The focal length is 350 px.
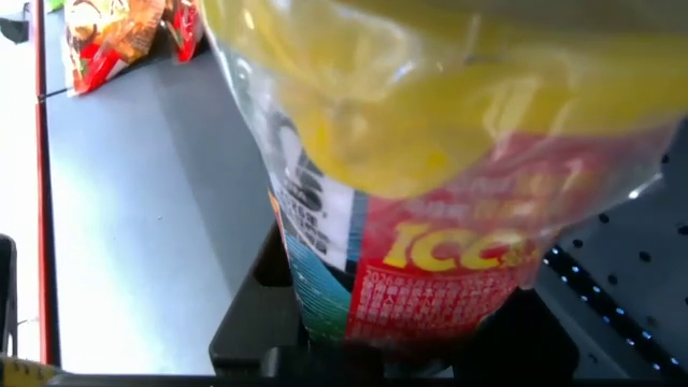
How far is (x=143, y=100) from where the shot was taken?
1.390 ft

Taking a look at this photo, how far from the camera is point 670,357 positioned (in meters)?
0.17

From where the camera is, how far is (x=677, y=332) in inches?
6.56

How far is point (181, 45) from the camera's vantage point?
0.47m

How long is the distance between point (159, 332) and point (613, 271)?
0.29 metres

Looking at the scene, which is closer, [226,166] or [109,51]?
[226,166]

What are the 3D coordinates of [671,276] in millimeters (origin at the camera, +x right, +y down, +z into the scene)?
(154, 40, 162)

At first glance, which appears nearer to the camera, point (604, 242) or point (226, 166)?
point (604, 242)

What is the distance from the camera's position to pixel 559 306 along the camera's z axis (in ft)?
0.66

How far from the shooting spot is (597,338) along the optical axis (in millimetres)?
187

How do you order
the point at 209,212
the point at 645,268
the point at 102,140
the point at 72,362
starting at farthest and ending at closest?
the point at 102,140
the point at 209,212
the point at 72,362
the point at 645,268

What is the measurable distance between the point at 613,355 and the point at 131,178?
0.40 meters

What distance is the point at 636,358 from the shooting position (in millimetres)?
177

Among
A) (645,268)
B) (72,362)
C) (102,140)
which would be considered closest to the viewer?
(645,268)

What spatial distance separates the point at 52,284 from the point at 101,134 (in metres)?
0.18

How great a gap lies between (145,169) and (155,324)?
0.545ft

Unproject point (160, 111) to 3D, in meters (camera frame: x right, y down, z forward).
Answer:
(-0.214, -0.096, 0.411)

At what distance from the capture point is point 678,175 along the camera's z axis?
146 mm

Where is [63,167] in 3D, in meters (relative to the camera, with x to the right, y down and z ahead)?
(-0.289, -0.026, 0.360)

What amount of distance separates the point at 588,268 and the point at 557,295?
2.3 centimetres

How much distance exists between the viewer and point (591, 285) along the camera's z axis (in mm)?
195

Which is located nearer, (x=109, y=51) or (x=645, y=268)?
(x=645, y=268)

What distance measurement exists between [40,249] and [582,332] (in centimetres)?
41.2
